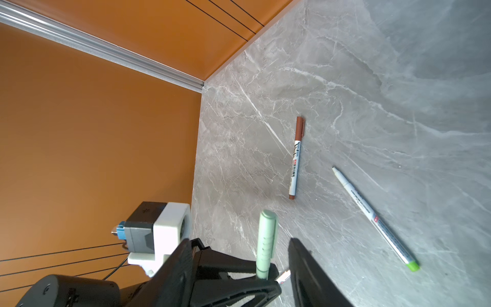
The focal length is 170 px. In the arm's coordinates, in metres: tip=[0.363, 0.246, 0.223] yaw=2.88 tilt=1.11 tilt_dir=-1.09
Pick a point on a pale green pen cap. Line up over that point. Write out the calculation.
Pale green pen cap: pixel (268, 218)
Going straight down, the gripper lands at: (374, 221)
Gap right in the image: about -0.018 m
Gap up in the image: about 0.012 m
Image right, in the arm's axes = (cos(yaw), sin(yaw)) = (cos(2.88), sin(2.88)) = (-0.966, 0.259)
Image up, in the arm's axes = (-sin(yaw), cos(yaw)) = (-0.259, -0.966)
Move = gap right * image right + gap up * image up = -0.018 * (-0.966, 0.259) + 0.012 * (-0.259, -0.966) = (0.014, -0.016) m
New position = tip + move = (0.363, 0.246) + (0.014, -0.016) = (0.377, 0.230) m
Distance to move = sqrt(0.014^2 + (-0.016)^2) = 0.021 m
Lined up already (within 0.02 m)? 0.021 >= 0.02, so no
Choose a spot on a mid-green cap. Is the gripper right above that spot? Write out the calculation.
Mid-green cap: pixel (413, 265)
Going straight down, the gripper lands at: (374, 221)
Gap right in the image: about 0.028 m
Gap up in the image: about -0.037 m
Image right, in the arm's axes = (cos(yaw), sin(yaw)) = (cos(2.88), sin(2.88)) = (-0.966, 0.259)
Image up, in the arm's axes = (-sin(yaw), cos(yaw)) = (-0.259, -0.966)
Move = gap right * image right + gap up * image up = 0.028 * (-0.966, 0.259) + (-0.037) * (-0.259, -0.966) = (-0.017, 0.043) m
New position = tip + move = (0.363, 0.246) + (-0.017, 0.043) = (0.346, 0.289) m
Distance to move = sqrt((-0.017)^2 + 0.043^2) = 0.046 m
Lined up (within 0.02 m)? 0.046 >= 0.02, so no
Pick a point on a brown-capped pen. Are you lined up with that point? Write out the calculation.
Brown-capped pen: pixel (300, 122)
Going straight down, the gripper lands at: (374, 221)
Gap right in the image: about -0.085 m
Gap up in the image: about 0.150 m
Image right, in the arm's axes = (cos(yaw), sin(yaw)) = (cos(2.88), sin(2.88)) = (-0.966, 0.259)
Image up, in the arm's axes = (-sin(yaw), cos(yaw)) = (-0.259, -0.966)
Move = gap right * image right + gap up * image up = -0.085 * (-0.966, 0.259) + 0.150 * (-0.259, -0.966) = (0.043, -0.167) m
New position = tip + move = (0.363, 0.246) + (0.043, -0.167) = (0.406, 0.079) m
Distance to move = sqrt(0.043^2 + (-0.167)^2) = 0.172 m
Lined up (within 0.02 m)? 0.172 >= 0.02, so no
